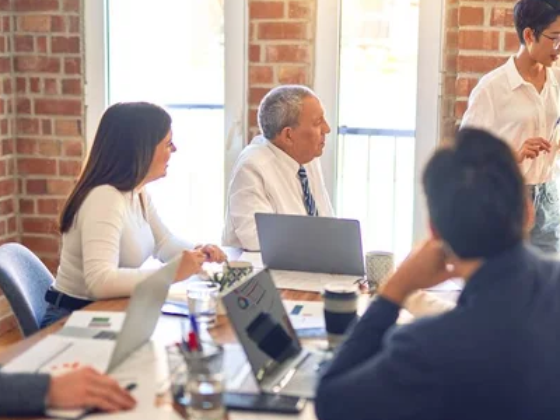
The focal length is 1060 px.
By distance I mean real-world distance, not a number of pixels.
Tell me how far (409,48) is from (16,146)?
1705mm

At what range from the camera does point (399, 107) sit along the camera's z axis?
166 inches

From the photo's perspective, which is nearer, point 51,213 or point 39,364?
point 39,364

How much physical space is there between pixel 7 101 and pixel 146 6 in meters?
0.70

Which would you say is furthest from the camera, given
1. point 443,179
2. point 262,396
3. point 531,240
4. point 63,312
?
point 531,240

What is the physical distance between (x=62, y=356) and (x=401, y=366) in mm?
863

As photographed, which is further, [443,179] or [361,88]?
[361,88]

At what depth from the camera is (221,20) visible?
14.2 ft

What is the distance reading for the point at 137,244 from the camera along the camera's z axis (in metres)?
2.90

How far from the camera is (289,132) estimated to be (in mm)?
3432

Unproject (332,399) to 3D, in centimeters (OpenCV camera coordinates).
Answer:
(8, 30, 169)

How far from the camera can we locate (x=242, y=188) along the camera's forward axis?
11.0 feet

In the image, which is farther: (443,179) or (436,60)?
(436,60)

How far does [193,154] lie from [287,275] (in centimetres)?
174

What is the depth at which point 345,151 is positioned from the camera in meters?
4.34

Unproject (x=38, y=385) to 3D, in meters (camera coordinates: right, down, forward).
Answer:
(-0.42, 0.31, 1.88)

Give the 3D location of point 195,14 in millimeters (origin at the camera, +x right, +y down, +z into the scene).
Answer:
(-348, -802, 4378)

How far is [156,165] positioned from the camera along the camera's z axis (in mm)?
2917

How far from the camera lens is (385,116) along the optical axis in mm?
4240

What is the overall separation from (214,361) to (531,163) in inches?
83.0

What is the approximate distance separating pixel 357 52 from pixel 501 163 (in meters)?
2.65

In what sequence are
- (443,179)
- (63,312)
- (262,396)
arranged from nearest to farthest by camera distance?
1. (443,179)
2. (262,396)
3. (63,312)

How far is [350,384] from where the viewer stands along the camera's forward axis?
1656 mm
